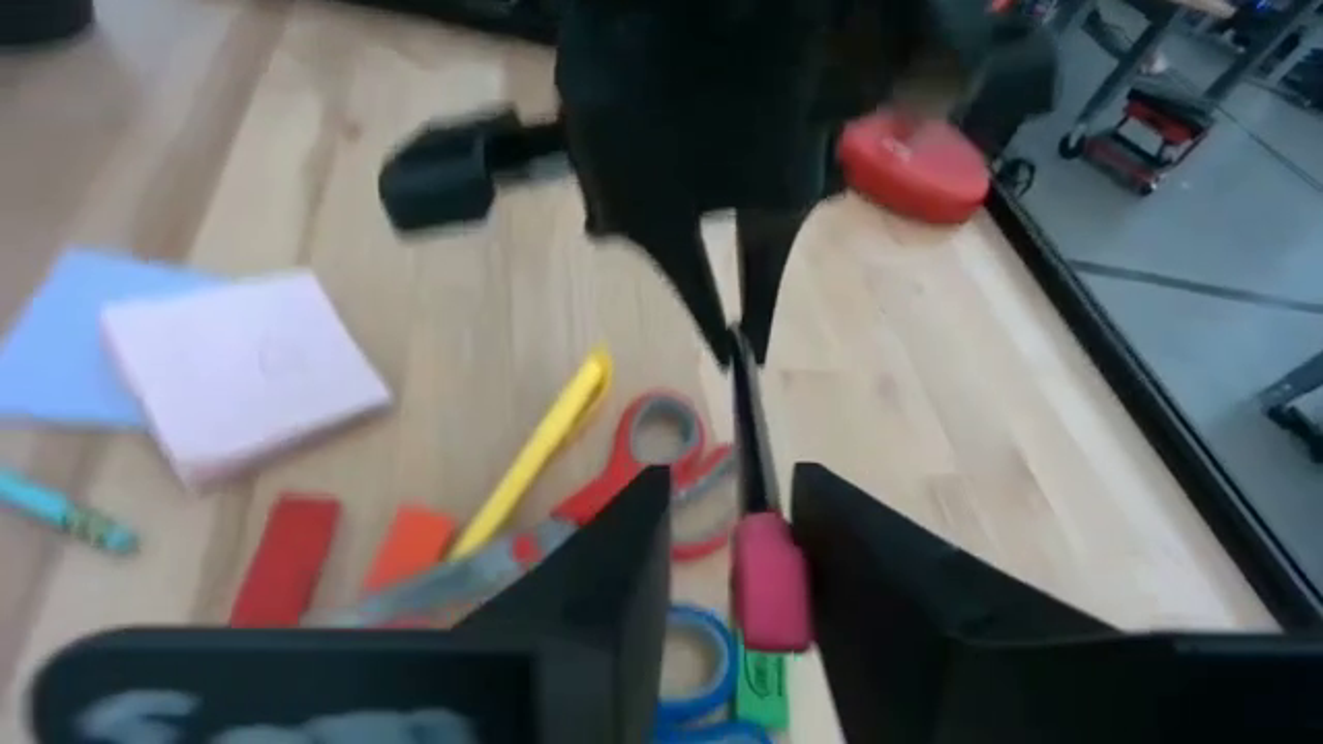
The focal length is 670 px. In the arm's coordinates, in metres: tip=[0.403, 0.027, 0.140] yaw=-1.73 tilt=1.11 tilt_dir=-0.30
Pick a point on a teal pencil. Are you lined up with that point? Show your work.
Teal pencil: pixel (34, 499)
Spot straight below the gripper: (571, 728)
Error right in the picture ≈ -0.179 m
Error up in the picture ≈ 0.050 m
Picture right, in the arm's axes = (cos(yaw), sin(yaw)) = (cos(-1.73), sin(-1.73)) = (-0.159, -0.987)
Picture up, in the arm's axes = (-sin(yaw), cos(yaw)) = (0.987, -0.159)
Move = error right × picture right + error up × picture up = -0.179 × (-0.159, -0.987) + 0.050 × (0.987, -0.159) = (0.078, 0.169) m
Goal = tip + move = (0.403, 0.027) + (0.078, 0.169) = (0.481, 0.196) m
Length of the move = √(0.078² + 0.169²) = 0.186 m
Lined up (within 0.02 m)? 0.186 ≥ 0.02, so no
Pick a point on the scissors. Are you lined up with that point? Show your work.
Scissors: pixel (435, 598)
Spot straight below the gripper: (571, 728)
Error right in the picture ≈ -0.051 m
Error up in the picture ≈ 0.033 m
Picture right, in the arm's axes = (cos(yaw), sin(yaw)) = (cos(-1.73), sin(-1.73)) = (-0.159, -0.987)
Picture up, in the arm's axes = (-sin(yaw), cos(yaw)) = (0.987, -0.159)
Move = error right × picture right + error up × picture up = -0.051 × (-0.159, -0.987) + 0.033 × (0.987, -0.159) = (0.041, 0.045) m
Goal = tip + move = (0.403, 0.027) + (0.041, 0.045) = (0.444, 0.072) m
Length of the move = √(0.041² + 0.045²) = 0.061 m
Lined up (within 0.02 m)? 0.061 ≥ 0.02, so no
